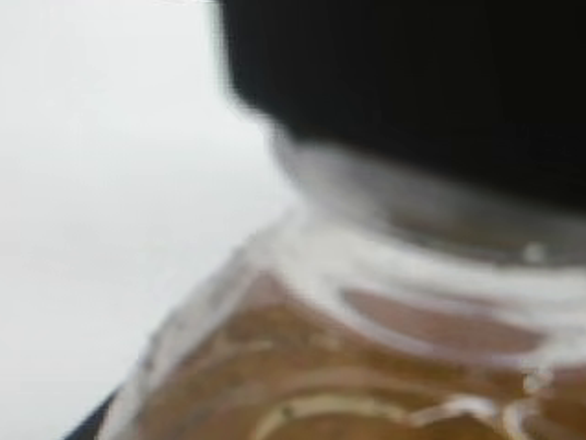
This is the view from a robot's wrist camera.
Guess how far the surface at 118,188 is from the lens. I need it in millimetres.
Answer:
479 mm
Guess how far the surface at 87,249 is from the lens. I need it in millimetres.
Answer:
429 mm
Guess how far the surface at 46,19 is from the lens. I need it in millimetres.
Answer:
695 mm
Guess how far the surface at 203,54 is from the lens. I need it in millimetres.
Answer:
654 mm
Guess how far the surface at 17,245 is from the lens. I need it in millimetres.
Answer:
429 mm
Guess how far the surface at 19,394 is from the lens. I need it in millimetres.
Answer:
343 mm
